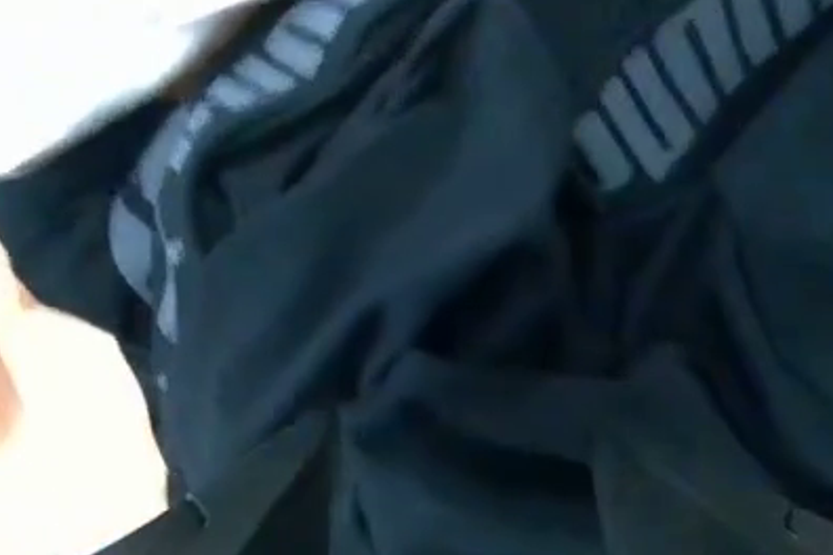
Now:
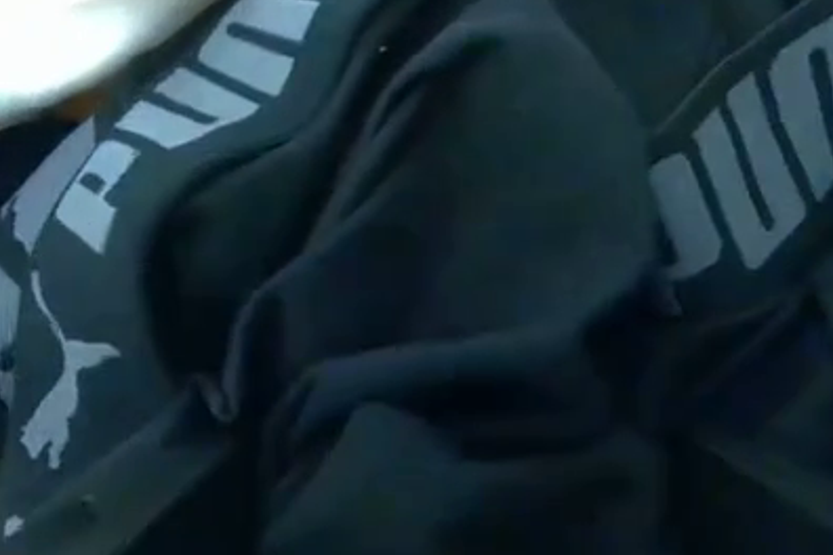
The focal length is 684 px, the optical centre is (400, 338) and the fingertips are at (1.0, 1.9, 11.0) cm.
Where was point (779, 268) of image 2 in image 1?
[679, 176]
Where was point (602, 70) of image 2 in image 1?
[545, 49]
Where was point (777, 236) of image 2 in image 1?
[674, 155]
